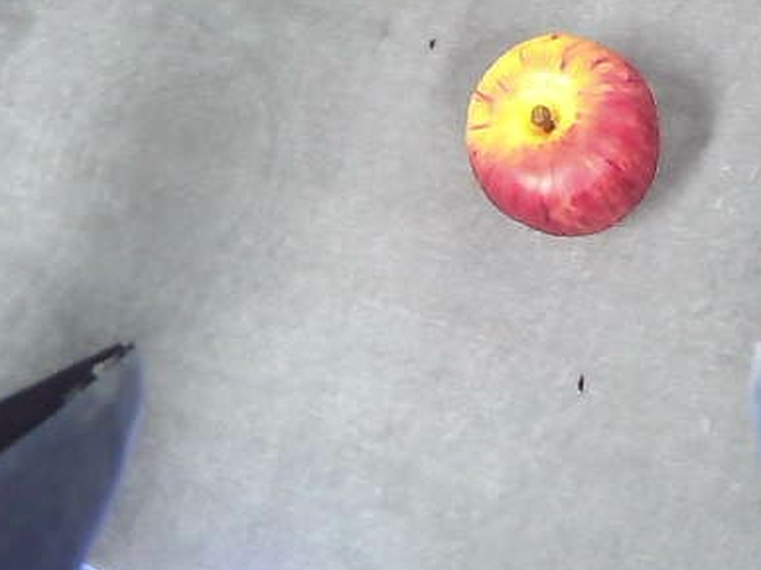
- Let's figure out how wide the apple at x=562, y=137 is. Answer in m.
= 0.069
